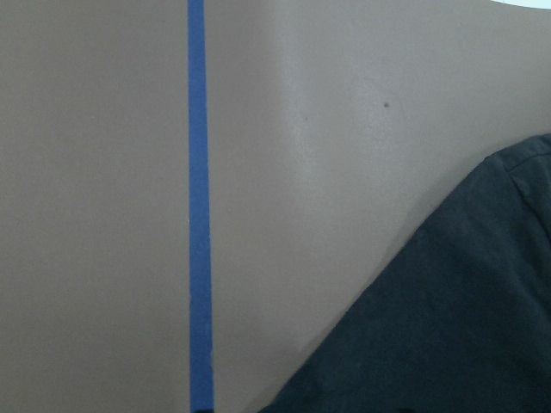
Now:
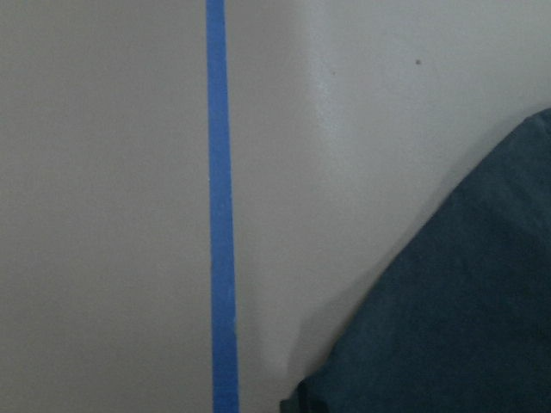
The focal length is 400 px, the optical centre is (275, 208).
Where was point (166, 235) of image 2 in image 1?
[148, 275]
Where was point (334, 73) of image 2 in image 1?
[307, 118]
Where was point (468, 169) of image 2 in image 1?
[433, 206]
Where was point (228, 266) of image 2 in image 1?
[206, 303]
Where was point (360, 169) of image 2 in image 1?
[331, 208]
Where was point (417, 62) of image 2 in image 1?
[386, 105]
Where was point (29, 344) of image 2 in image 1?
[18, 382]
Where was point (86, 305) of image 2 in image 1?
[72, 344]
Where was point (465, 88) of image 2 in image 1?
[430, 129]
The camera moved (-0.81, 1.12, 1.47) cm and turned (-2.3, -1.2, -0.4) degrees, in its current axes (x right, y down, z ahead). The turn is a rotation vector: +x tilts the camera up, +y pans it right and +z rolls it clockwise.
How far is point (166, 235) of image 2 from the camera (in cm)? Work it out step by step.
Same point in image 1: (148, 275)
Lens distortion: small
With the camera's turn undone = (148, 275) rotated by (2.3, 1.2, 0.4) degrees = (157, 257)
Disparity in y = 257 − 235 = 22 px
Pixels from centre = 257 − 208 = 49 px
Depth = (focal length × move down − pixels from centre × move ahead) / disparity = (400 × 1.12 − 49 × 1.47) / 22 = (448 − 72.03) / 22 = 375.97 / 22 = 17.1 cm
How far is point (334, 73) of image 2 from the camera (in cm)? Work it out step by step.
Same point in image 1: (307, 118)
Lens distortion: small
With the camera's turn undone = (307, 118) rotated by (2.3, 1.2, 0.4) degrees = (317, 101)
Disparity in y = 101 − 73 = 28 px
Pixels from centre = 101 − 208 = -107 px
Depth = (focal length × move down − pixels from centre × move ahead) / disparity = (400 × 1.12 − (-107) × 1.47) / 28 = (448 − (-157.29)) / 28 = 605.29 / 28 = 21.6 cm
